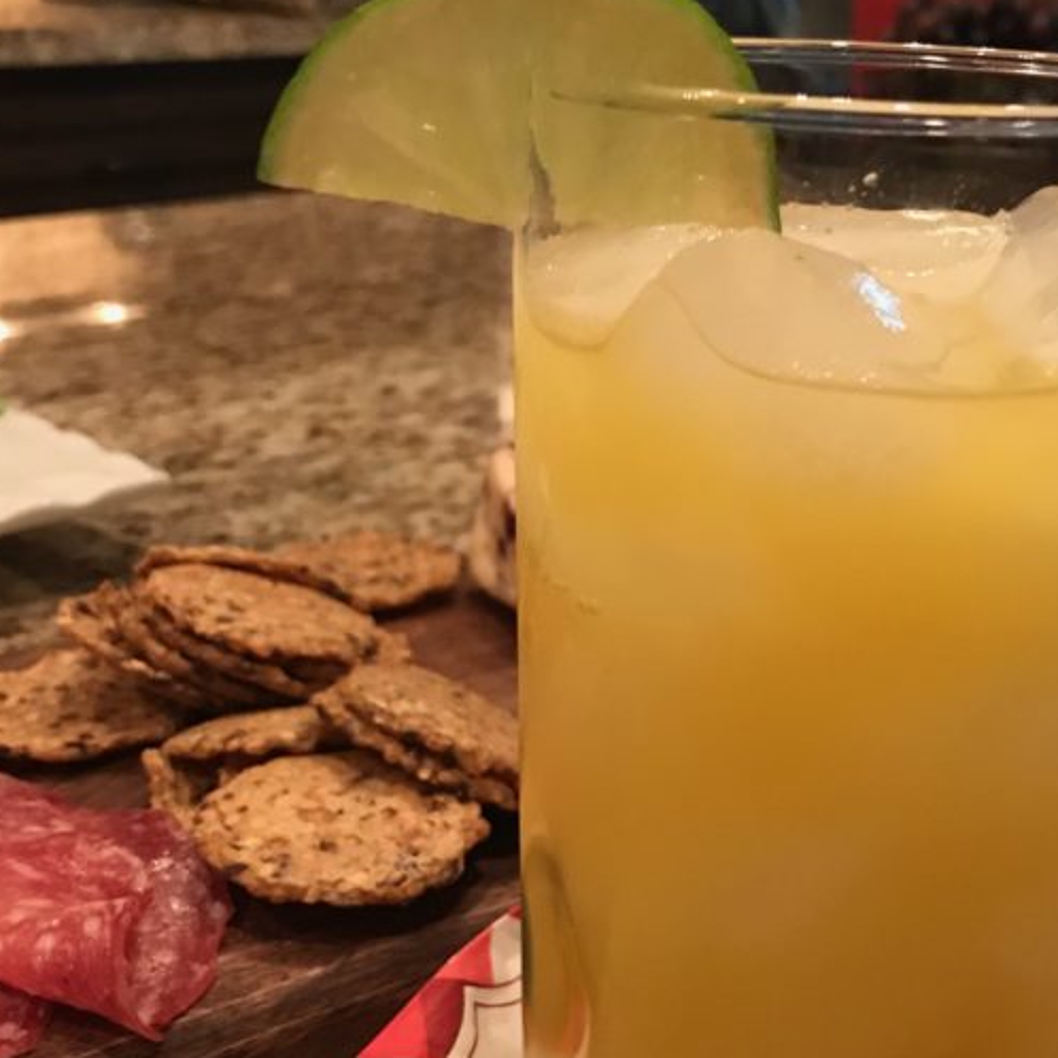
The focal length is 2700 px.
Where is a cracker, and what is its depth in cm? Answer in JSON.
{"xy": [334, 831], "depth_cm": 38.2}
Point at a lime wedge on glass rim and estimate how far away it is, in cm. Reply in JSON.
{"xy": [523, 105], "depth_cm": 29.7}
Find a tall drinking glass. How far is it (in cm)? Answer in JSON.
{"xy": [855, 719], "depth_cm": 29.0}
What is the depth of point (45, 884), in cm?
35.8
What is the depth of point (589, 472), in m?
0.30
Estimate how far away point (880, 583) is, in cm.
28.7
